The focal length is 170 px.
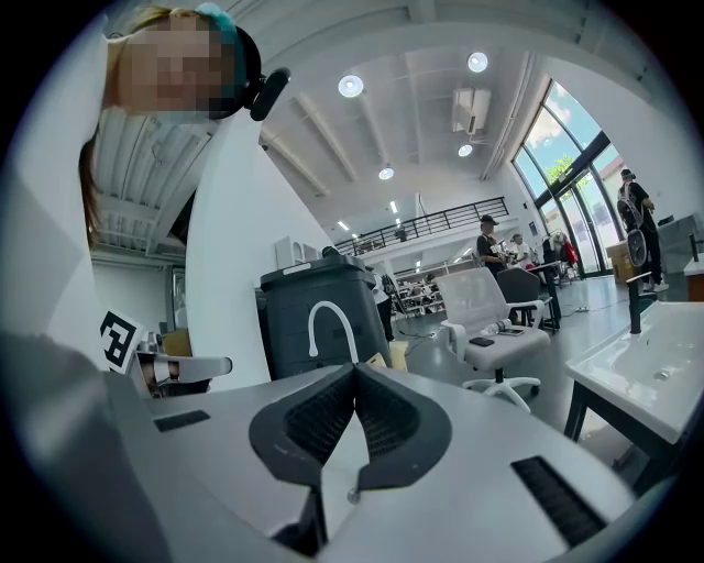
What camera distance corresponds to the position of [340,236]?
652.9 centimetres

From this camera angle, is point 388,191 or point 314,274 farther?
point 388,191

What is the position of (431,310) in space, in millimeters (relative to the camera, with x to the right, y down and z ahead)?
(2502, 904, 5139)

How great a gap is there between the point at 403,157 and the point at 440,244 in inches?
124.08

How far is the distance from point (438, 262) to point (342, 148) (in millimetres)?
4956

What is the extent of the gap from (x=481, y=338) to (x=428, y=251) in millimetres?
5145

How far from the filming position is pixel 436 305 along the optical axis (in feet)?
16.789

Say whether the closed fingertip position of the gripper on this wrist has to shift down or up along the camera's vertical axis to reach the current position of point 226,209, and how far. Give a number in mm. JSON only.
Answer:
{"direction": "up", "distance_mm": 394}

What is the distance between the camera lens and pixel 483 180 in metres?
4.564

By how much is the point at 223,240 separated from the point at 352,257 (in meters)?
0.572

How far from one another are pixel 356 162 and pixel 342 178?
81.0 centimetres

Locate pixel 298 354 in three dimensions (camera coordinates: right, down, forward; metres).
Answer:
(-0.253, 0.319, 0.685)

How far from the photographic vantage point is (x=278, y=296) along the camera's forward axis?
735mm

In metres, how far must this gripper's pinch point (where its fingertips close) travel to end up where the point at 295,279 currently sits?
0.675

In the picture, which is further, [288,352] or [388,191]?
[388,191]

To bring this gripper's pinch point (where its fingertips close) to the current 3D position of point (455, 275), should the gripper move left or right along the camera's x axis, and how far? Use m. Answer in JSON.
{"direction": "right", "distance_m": 0.742}

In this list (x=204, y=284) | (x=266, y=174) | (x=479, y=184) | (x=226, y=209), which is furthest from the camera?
(x=479, y=184)

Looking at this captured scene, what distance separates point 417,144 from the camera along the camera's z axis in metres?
4.052

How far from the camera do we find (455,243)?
500.5cm

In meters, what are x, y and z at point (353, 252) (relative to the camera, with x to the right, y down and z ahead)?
(-0.072, -1.172, 6.231)

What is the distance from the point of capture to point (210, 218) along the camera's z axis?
21.23 inches

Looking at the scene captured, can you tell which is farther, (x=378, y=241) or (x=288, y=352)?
(x=378, y=241)

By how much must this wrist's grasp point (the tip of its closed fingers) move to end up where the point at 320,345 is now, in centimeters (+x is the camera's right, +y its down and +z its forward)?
(-14.2, 21.4, 56.8)

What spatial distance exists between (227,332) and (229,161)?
0.865m

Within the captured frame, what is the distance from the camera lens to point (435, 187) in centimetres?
505.4

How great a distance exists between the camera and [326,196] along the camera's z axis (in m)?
5.773

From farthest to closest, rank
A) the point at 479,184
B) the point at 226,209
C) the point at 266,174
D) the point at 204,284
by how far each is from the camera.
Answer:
1. the point at 479,184
2. the point at 266,174
3. the point at 226,209
4. the point at 204,284
